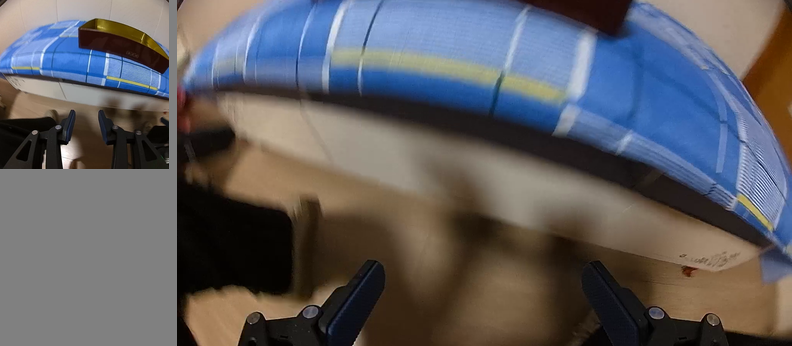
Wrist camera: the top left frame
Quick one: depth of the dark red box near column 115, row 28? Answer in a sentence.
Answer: Relative to the camera, the dark red box near column 115, row 28 sits at a depth of 34.2 cm.
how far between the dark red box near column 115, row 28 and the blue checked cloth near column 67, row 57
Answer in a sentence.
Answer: Taking depth into account, the dark red box near column 115, row 28 and the blue checked cloth near column 67, row 57 are 35.2 cm apart.
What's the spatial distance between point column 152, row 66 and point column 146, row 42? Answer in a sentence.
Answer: In the real scene, point column 152, row 66 and point column 146, row 42 are separated by 25.4 cm, point to point.
